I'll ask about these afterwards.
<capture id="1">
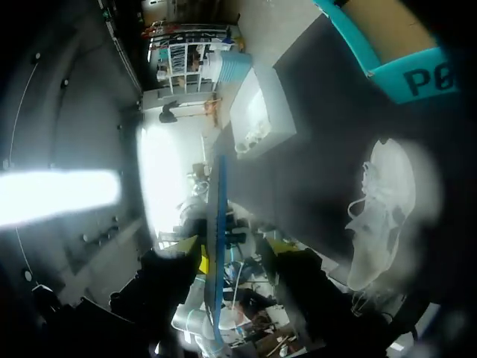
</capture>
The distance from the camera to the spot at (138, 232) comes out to 4.21 m.
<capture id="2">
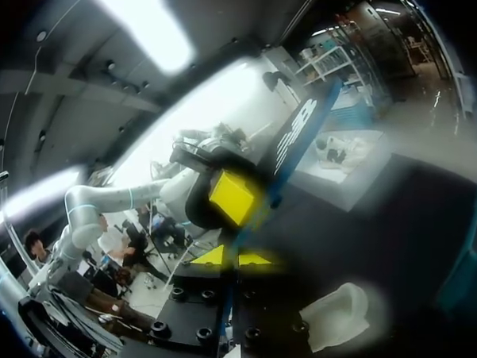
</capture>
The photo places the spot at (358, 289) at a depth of 0.14 m.
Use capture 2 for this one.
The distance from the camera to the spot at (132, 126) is 4.13 m.
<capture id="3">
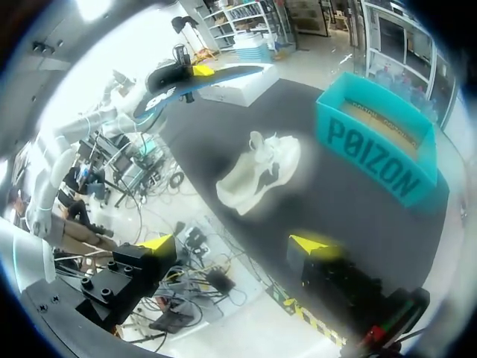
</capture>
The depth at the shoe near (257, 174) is 0.38 m.
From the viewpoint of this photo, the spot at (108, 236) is 1.65 m away.
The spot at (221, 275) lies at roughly 0.96 m from the camera.
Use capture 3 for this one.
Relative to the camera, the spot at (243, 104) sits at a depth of 0.67 m.
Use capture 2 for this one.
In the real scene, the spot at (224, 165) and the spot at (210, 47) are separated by 4.99 m, point to point.
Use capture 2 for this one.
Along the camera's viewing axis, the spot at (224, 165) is 0.19 m out.
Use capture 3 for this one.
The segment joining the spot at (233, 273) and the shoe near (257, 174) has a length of 0.88 m.
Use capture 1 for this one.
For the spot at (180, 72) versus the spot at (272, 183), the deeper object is the spot at (180, 72).
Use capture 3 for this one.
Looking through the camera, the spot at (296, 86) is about 0.63 m away.
